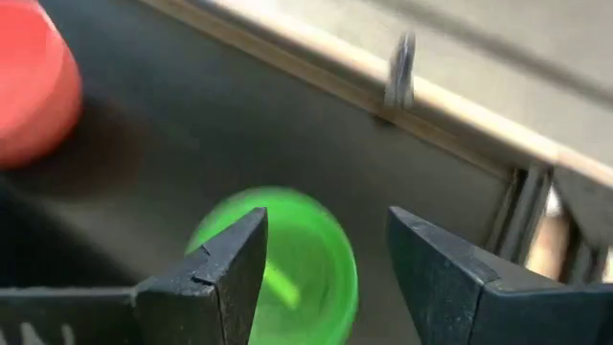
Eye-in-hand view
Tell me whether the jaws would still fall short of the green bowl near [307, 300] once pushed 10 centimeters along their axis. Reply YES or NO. NO.
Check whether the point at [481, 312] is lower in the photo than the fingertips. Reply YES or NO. YES.
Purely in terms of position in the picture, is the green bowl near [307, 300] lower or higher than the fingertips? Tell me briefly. The green bowl near [307, 300] is lower in the picture.
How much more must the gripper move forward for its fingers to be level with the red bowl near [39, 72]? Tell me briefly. Around 15.4 centimeters to go.
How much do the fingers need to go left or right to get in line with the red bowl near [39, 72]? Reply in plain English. 21.4 centimeters to the left to line up with the red bowl near [39, 72].
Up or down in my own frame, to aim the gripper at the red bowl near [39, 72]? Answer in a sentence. To aim directly at the red bowl near [39, 72], the end effector must shift, in its own frame, up.
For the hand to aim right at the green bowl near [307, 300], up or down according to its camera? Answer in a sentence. Camera frame says down.
